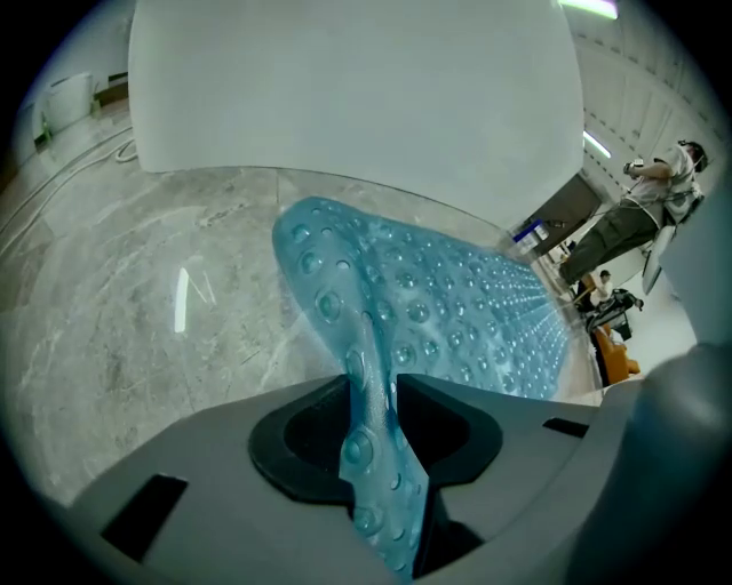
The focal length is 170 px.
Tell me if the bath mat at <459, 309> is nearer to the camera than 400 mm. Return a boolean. true
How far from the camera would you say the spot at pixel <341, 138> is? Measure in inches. 8.2 in
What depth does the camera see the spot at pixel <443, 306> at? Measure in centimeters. 20.8 cm
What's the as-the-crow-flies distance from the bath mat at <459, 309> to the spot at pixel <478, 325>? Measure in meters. 0.042 m
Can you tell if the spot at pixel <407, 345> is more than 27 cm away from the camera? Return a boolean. false
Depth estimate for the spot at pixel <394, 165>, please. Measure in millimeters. 282 mm
